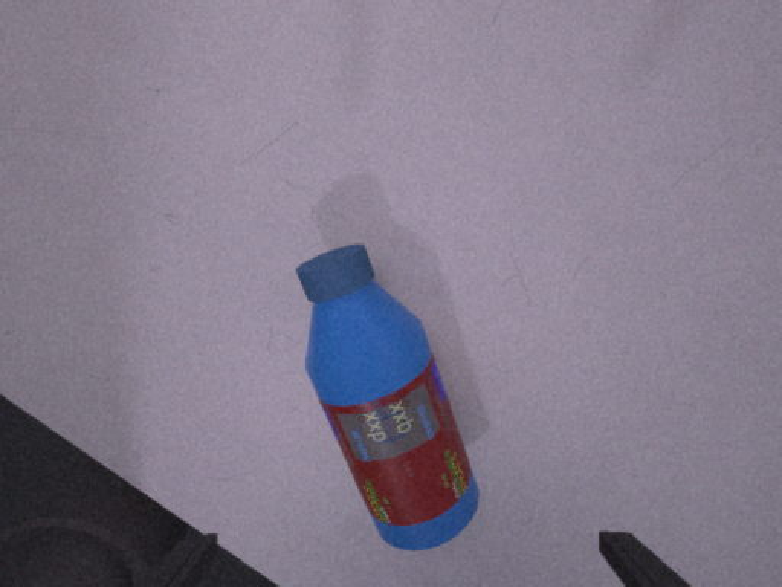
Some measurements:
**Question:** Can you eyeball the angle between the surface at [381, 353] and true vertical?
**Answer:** 55 deg

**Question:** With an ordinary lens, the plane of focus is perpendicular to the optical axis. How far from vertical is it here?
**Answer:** 72 deg

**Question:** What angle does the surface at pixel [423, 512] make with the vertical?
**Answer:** 84 deg

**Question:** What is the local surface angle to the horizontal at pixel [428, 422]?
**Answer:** 41 deg

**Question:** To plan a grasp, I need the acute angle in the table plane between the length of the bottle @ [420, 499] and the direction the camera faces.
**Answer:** 17 deg

